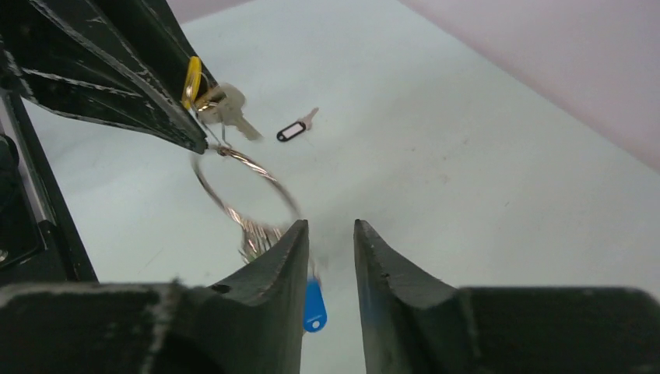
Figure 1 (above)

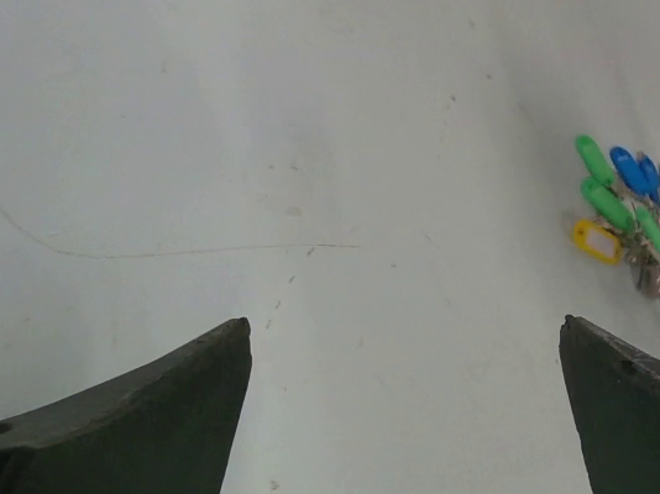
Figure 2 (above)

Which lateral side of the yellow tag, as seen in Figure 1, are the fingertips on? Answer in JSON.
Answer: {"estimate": "right"}
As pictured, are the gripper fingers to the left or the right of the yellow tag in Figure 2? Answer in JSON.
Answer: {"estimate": "left"}
